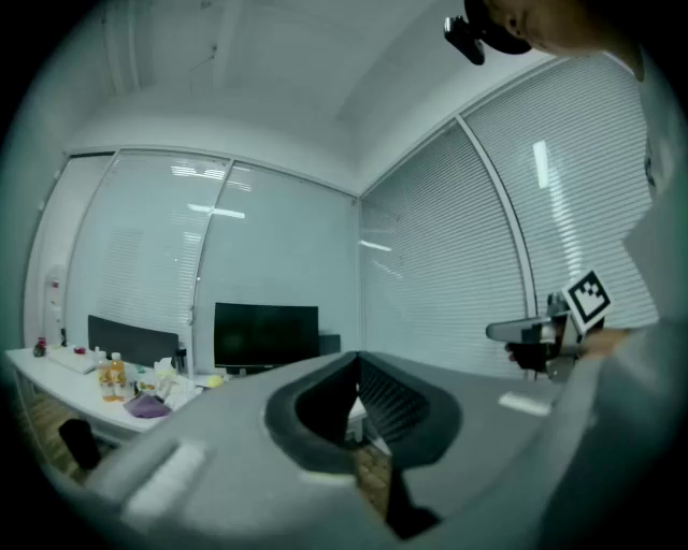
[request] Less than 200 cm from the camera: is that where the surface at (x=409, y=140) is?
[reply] yep
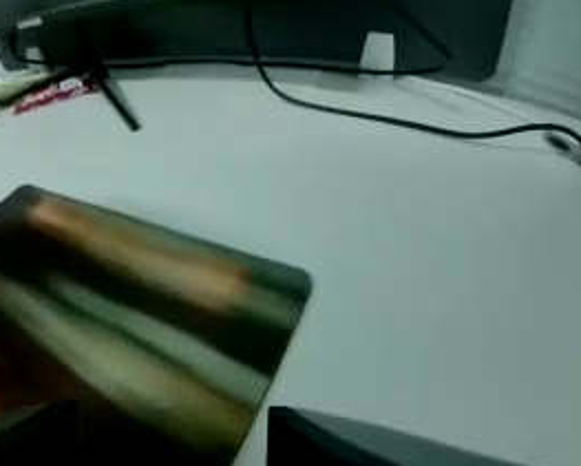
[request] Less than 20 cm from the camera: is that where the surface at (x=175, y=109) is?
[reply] nope
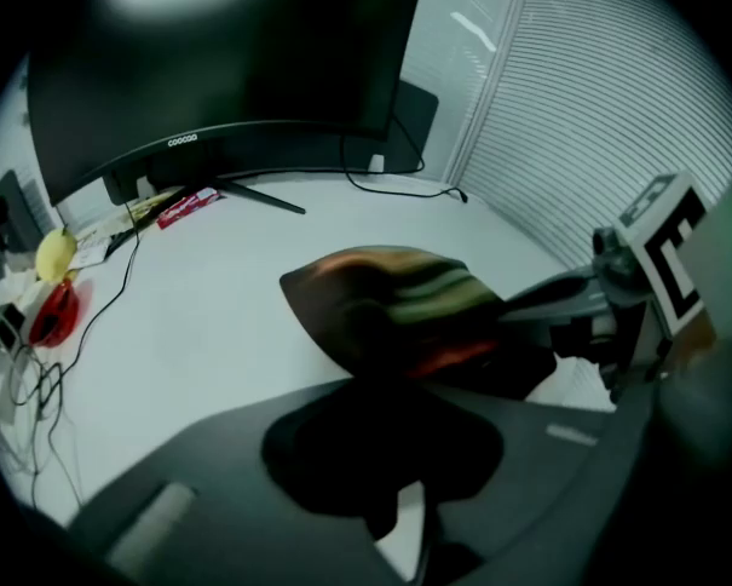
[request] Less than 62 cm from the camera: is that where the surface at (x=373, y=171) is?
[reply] yep
